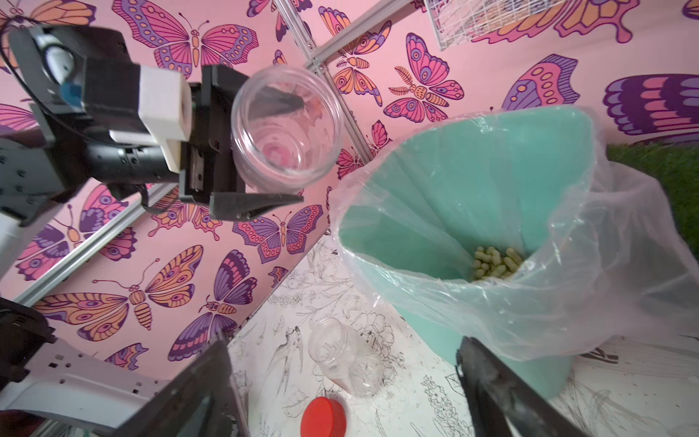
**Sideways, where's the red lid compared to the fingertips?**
left: 3.1 cm

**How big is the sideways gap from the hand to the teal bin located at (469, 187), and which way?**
right: 18.1 cm

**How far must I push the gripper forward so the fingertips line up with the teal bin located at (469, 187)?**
around 27.5 cm

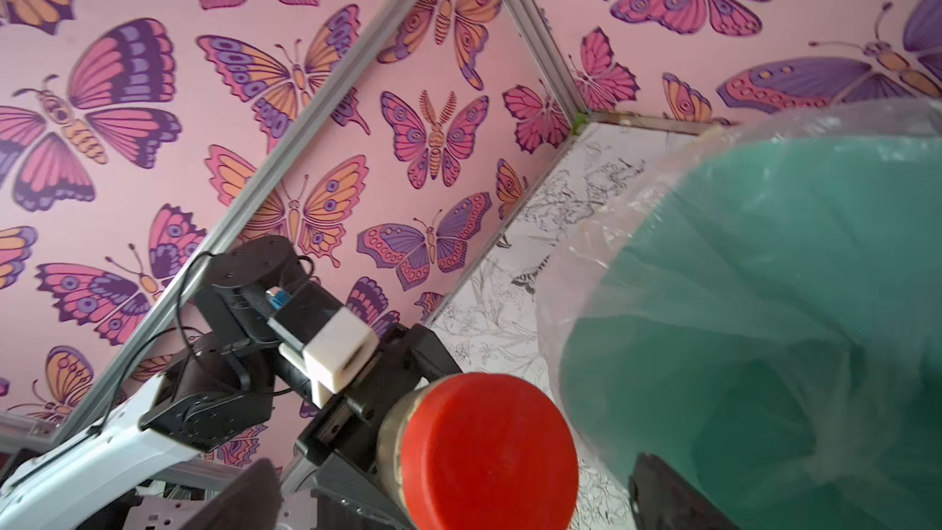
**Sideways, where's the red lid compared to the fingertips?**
right: 1.2 cm

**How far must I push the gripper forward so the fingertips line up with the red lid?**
around 3.0 cm

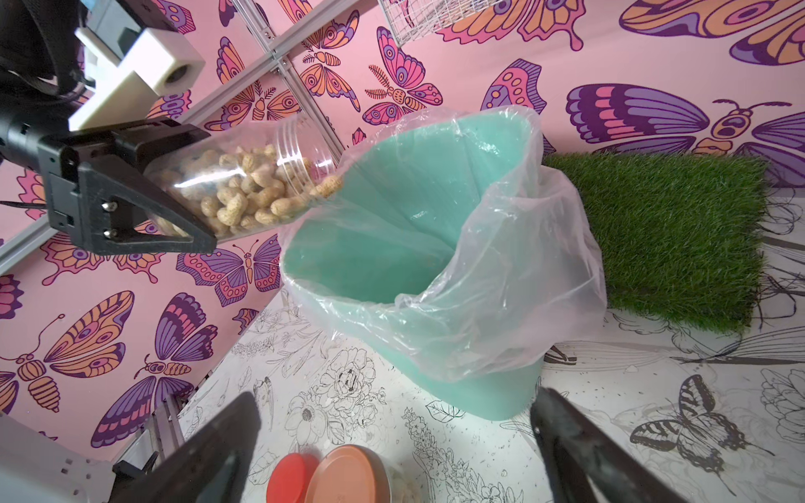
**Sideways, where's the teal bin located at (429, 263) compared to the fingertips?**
right: 4.5 cm

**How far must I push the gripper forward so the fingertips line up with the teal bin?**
around 28.7 cm

